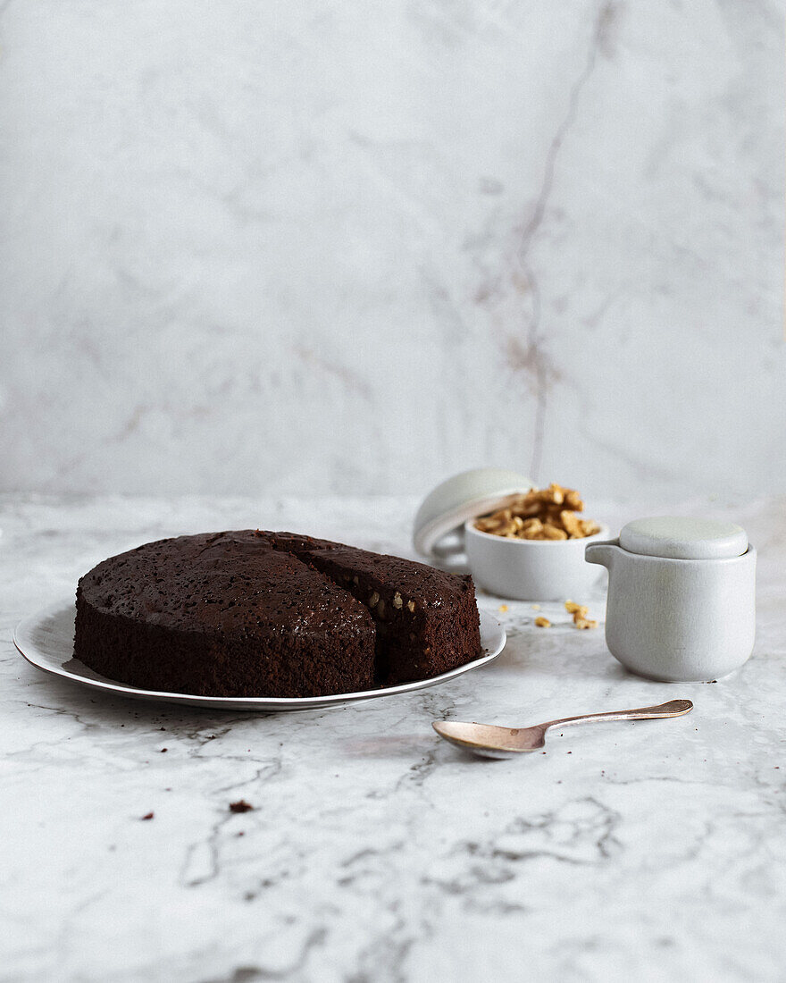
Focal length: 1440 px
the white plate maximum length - 0.240 m.
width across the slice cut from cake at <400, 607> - 0.061 m.
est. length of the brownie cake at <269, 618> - 0.197 m.
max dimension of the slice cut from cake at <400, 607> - 0.126 m.
